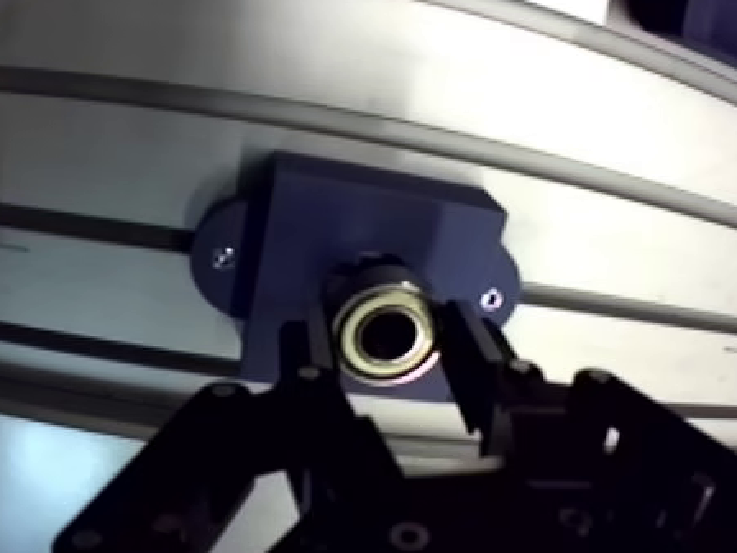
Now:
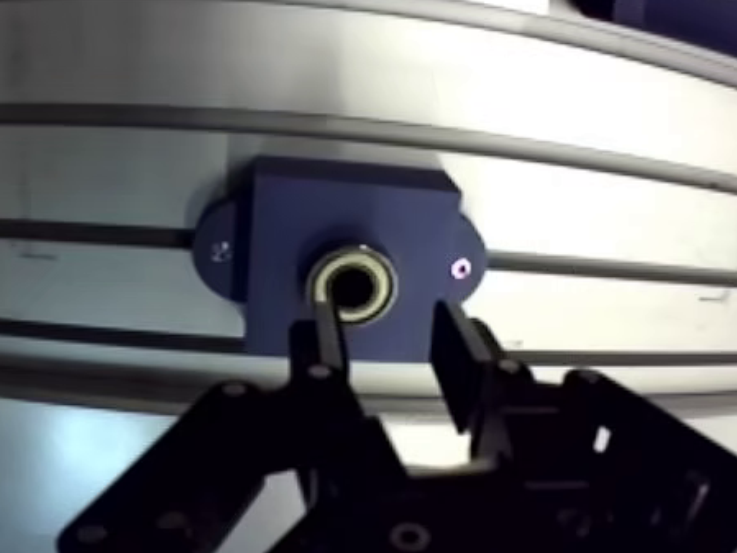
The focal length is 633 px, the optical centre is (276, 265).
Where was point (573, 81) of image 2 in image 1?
[625, 101]
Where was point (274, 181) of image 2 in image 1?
[296, 179]
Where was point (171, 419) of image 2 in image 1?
[144, 437]
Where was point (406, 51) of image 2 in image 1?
[452, 48]
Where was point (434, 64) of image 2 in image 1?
[481, 66]
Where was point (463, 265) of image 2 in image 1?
[493, 295]
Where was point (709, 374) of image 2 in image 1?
[724, 429]
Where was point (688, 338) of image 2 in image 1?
[708, 390]
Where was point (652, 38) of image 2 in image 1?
[706, 64]
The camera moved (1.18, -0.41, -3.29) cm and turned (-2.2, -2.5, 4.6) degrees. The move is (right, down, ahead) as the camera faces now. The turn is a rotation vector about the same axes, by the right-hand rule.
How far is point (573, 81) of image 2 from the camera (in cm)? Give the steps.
Match in image 1: (625, 101)
Lens distortion: too large to triangulate
Depth by eye: about 22.2 cm
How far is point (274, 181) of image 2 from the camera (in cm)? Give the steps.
Match in image 1: (296, 179)
Lens distortion: small
With the camera's turn undone = (296, 179) rotated by (2.2, 2.5, -4.6) degrees = (316, 151)
Disparity in x = 316 - 274 = 42 px
Pixels from centre = 316 - 276 = 40 px
Depth = (focal length * move right - pixels from centre * move ahead) / disparity = (633 * 1.18 - 40 * (-3.29)) / 42 = (746.94 - (-131.6)) / 42 = 878.54 / 42 = 20.9 cm
